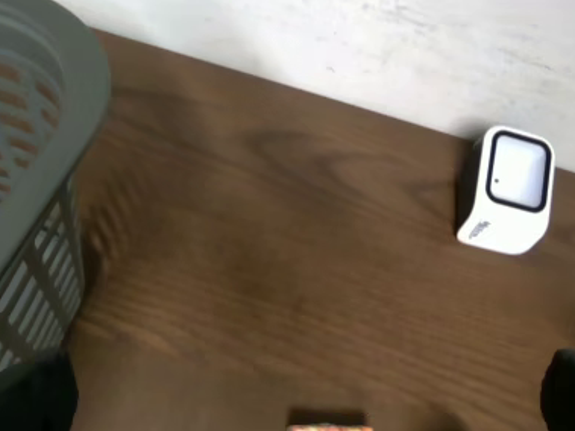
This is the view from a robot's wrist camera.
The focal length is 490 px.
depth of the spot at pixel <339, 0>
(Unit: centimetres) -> 51.2cm
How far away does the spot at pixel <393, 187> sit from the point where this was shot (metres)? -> 0.583m
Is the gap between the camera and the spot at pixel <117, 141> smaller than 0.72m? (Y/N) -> Y
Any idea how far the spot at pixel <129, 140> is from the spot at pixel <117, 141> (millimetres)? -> 13mm
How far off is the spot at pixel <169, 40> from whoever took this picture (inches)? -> 24.1in
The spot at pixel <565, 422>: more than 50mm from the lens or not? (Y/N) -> Y
